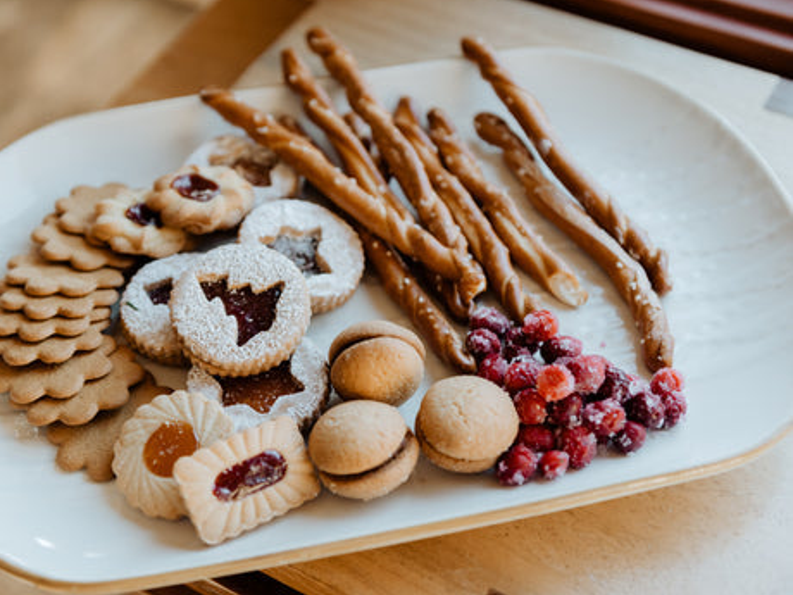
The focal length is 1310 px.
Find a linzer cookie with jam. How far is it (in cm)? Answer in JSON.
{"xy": [247, 480], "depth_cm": 49.0}
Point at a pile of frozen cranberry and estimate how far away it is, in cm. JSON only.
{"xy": [566, 395], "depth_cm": 50.0}
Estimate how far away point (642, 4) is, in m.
0.727
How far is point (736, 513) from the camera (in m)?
0.516
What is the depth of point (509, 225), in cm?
58.9
